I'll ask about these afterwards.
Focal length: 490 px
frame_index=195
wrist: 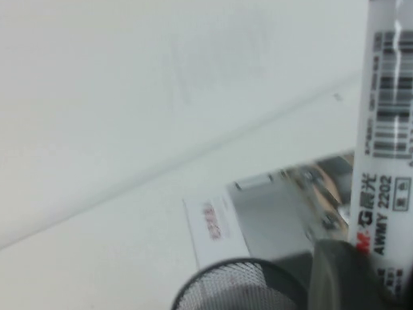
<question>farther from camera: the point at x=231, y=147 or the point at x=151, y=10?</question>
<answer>the point at x=231, y=147</answer>
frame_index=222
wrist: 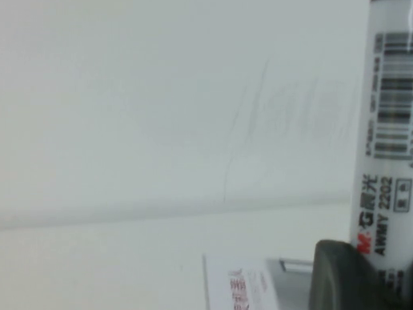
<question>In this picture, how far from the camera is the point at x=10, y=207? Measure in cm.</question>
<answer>48.5 cm</answer>
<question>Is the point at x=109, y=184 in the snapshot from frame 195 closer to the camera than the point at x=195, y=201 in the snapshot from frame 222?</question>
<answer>nope</answer>
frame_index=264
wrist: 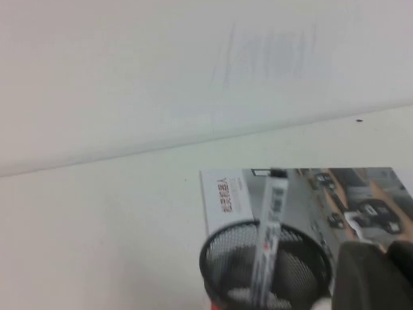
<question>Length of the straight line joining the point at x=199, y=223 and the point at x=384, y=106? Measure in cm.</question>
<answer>44.0 cm</answer>
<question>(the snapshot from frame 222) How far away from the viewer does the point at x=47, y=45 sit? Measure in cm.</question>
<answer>42.3 cm</answer>
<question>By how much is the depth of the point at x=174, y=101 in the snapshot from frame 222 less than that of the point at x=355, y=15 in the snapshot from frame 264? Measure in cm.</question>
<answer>23.0 cm</answer>
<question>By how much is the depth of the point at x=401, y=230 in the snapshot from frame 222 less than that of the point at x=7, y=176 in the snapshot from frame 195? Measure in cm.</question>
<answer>49.6 cm</answer>
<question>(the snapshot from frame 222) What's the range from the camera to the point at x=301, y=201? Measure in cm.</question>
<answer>60.9 cm</answer>
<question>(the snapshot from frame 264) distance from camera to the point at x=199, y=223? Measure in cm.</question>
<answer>57.2 cm</answer>
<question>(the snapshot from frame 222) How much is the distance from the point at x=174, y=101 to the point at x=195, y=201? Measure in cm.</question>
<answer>12.7 cm</answer>
